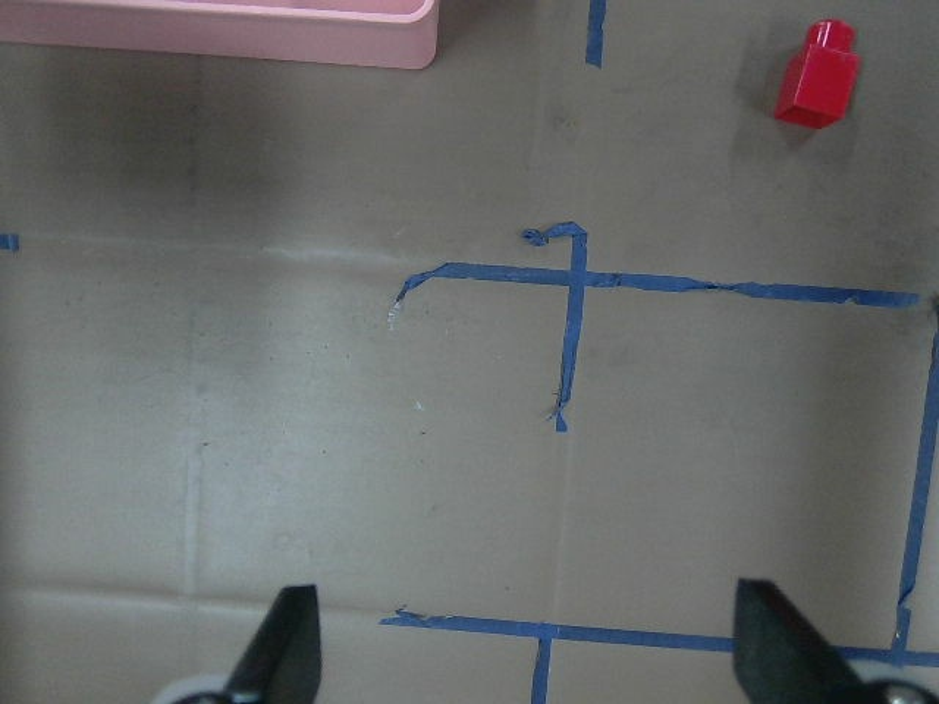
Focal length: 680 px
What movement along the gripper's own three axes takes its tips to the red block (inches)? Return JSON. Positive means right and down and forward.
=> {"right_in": 7, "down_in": -8, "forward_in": 10}
